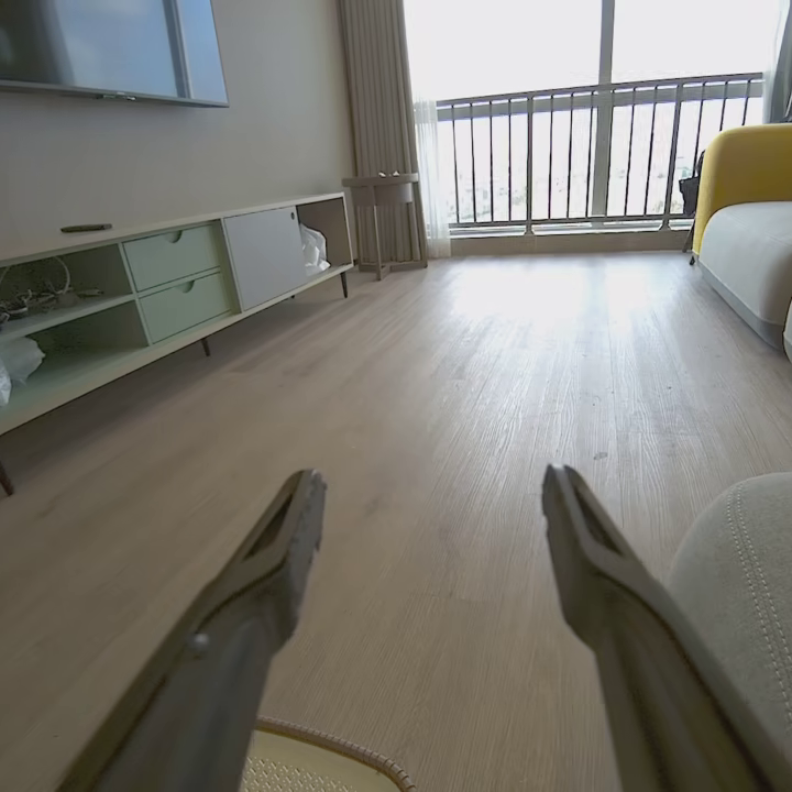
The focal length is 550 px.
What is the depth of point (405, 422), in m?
1.364
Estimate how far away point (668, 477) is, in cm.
104.3
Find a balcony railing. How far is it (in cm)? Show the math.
Position in the image: (539, 177)
Edges: (599, 86), (608, 222)
Span in the image = √((608 - 599)² + (222 - 86)²) = 136 px
Actual span ≈ 73.9 cm
Distance from the camera = focal length × actual span / span in the image = 550 × 73.9 / 136 = 298.9 cm
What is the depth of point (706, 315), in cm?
193.8
